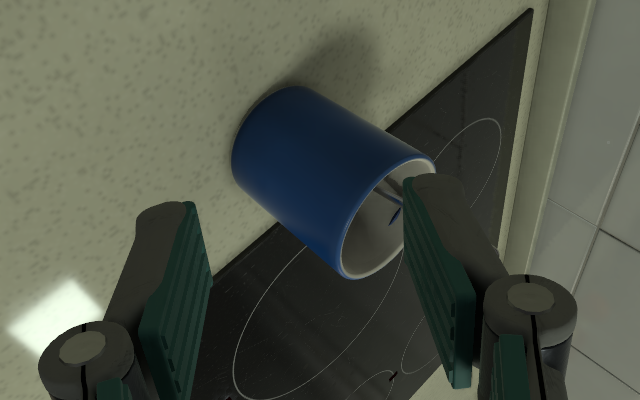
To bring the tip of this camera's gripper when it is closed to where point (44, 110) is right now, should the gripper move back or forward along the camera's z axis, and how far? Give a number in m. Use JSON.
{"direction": "forward", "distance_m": 0.120}

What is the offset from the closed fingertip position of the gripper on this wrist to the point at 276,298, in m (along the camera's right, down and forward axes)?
(-0.031, 0.063, 0.332)

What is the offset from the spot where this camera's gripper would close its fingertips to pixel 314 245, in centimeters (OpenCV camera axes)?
(0.0, 1.0, 18.3)

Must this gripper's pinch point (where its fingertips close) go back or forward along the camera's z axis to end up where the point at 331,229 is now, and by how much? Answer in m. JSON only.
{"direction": "forward", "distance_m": 0.165}

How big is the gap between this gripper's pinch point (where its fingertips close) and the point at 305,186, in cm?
17.6

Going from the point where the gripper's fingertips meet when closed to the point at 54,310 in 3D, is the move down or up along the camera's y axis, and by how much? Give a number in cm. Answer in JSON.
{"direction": "down", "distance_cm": 4.5}

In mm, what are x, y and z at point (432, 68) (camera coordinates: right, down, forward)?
(87, -102, 462)

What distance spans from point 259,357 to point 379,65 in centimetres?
25.8

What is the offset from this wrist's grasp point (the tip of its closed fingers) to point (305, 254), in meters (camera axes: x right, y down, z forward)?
(-0.008, 0.028, 0.327)

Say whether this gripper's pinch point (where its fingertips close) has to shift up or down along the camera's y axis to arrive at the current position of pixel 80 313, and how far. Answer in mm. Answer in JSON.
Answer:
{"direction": "down", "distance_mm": 49}

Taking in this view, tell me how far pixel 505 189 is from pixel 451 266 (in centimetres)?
63.6

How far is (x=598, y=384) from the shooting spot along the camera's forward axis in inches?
37.26

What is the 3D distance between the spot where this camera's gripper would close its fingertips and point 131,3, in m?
0.176

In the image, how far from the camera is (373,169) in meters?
0.296

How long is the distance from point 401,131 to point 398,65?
5.9 cm

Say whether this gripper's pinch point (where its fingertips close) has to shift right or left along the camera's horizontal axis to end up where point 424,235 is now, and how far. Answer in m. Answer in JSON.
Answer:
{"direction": "right", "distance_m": 0.025}

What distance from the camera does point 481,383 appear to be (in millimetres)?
109

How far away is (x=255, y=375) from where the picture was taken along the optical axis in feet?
1.679

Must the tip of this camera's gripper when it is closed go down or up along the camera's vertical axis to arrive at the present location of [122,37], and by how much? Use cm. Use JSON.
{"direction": "up", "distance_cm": 8.6}

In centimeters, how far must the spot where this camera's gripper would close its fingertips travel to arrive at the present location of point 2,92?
17.1
